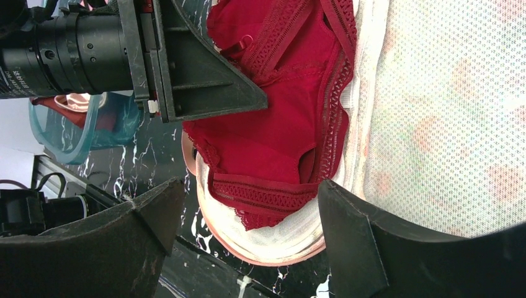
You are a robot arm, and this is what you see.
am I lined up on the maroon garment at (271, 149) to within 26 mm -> No.
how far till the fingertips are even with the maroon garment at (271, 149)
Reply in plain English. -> The maroon garment at (271, 149) is 76 mm ahead.
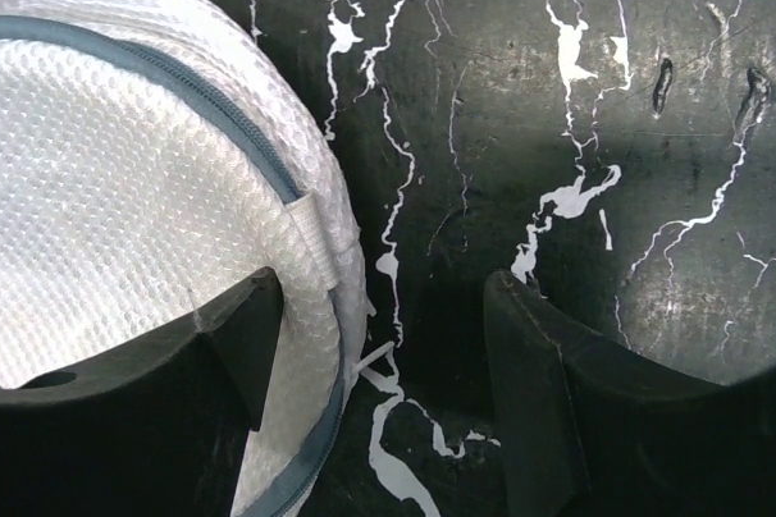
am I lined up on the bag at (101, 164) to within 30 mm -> No.
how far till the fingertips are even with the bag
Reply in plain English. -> The bag is 20 mm ahead.
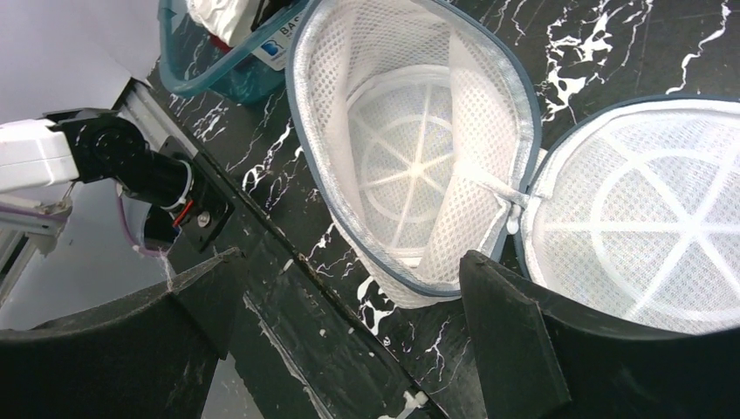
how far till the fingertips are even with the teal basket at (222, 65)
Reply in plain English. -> The teal basket is 262 mm ahead.
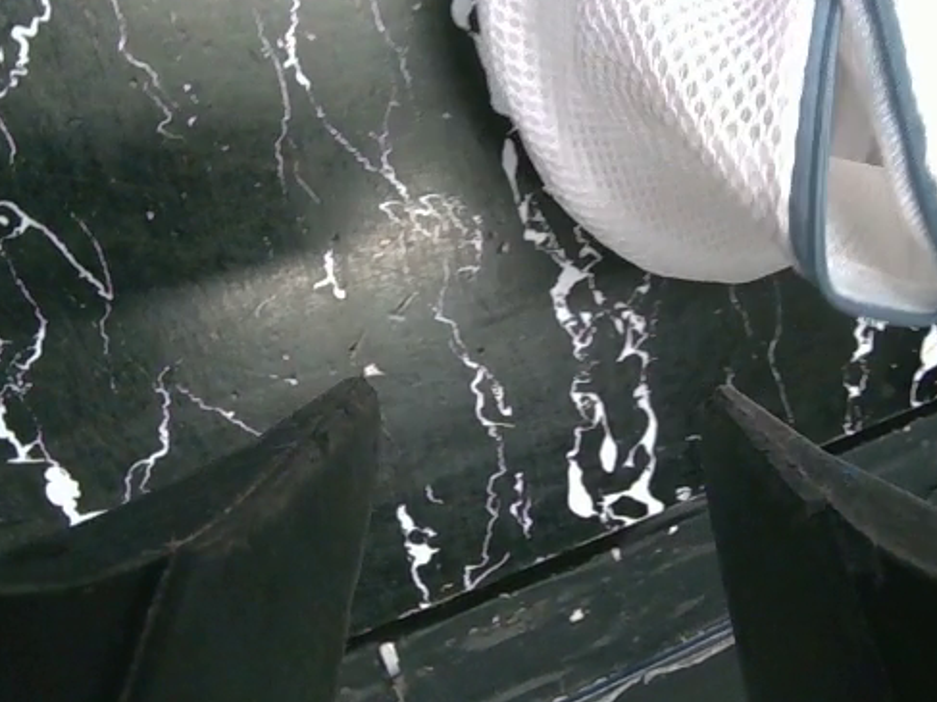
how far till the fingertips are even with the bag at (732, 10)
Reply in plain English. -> The bag is 70 mm ahead.
